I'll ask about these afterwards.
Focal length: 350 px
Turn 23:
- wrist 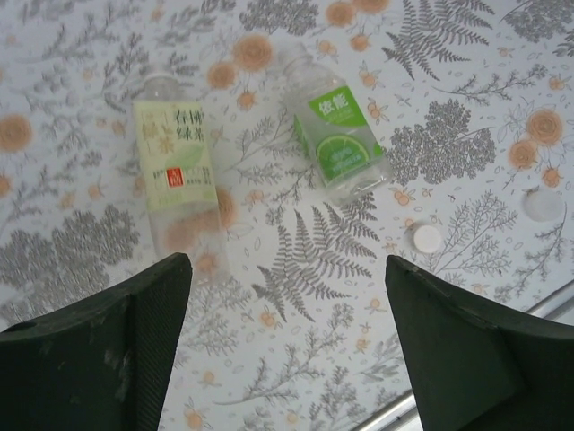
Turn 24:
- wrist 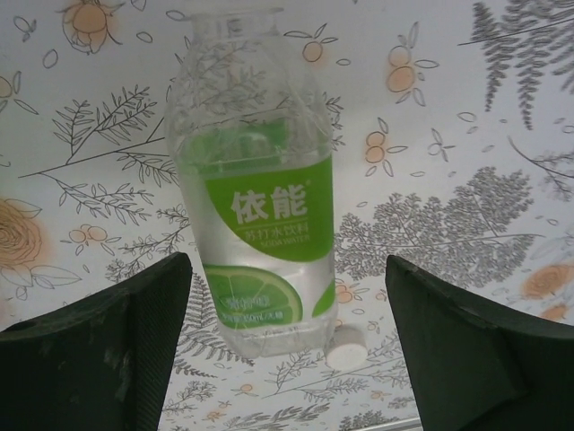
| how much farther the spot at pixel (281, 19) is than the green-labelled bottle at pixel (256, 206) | 0.8 in |
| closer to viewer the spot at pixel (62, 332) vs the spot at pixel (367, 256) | the spot at pixel (62, 332) |
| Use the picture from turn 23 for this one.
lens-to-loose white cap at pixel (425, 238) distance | 13.7 in |
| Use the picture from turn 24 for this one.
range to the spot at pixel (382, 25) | 5.8 in |
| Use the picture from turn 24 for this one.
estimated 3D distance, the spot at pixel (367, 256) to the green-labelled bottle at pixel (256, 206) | 4.4 in |
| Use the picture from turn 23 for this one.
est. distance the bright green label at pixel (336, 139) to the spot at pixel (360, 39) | 5.9 in |
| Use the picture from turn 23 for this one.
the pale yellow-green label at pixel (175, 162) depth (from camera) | 11.9 in |
